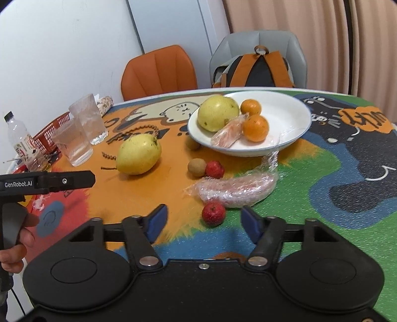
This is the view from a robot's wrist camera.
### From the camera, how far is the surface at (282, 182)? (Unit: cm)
21.9 cm.

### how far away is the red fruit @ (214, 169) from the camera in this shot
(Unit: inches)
9.4 in.

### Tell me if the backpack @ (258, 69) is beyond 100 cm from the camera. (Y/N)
N.

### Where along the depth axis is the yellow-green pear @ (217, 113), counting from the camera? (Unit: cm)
28.6 cm.

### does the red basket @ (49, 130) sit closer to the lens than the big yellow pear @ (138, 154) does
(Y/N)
N.

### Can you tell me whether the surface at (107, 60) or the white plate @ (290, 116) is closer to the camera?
The white plate @ (290, 116).

